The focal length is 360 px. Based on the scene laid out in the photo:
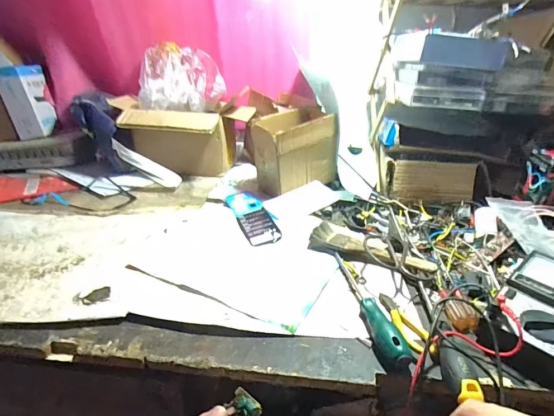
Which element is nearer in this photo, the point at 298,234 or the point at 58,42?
the point at 298,234

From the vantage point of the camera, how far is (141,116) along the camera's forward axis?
2.517ft

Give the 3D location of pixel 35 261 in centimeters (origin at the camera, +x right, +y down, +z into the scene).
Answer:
(-37.3, 8.2, 55.5)

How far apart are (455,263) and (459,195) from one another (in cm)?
15.8

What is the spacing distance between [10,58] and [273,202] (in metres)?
0.685

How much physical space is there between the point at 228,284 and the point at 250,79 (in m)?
0.604

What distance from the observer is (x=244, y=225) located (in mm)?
621

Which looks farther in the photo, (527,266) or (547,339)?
(527,266)

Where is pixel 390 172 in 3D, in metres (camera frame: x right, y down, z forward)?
(0.210, -0.065, 0.656)

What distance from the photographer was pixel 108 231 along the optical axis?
63.0 cm

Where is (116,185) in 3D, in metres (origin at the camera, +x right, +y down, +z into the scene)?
(-0.332, -0.046, 0.746)

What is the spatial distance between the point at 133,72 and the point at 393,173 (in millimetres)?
667

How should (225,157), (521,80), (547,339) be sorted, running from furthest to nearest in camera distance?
(225,157) > (521,80) > (547,339)

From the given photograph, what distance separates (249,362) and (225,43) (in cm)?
72.5

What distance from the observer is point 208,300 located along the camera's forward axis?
0.464 metres

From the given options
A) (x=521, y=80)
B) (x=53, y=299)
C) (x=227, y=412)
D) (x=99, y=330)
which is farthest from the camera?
(x=521, y=80)

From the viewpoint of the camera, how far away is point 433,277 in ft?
1.577

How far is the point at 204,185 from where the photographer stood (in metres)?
0.771

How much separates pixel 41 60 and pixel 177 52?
35.7cm

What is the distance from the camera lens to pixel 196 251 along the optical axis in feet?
1.892

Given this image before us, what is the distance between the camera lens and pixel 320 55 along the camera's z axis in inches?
34.32

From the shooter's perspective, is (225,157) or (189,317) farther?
(225,157)

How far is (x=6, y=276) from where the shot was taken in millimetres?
518
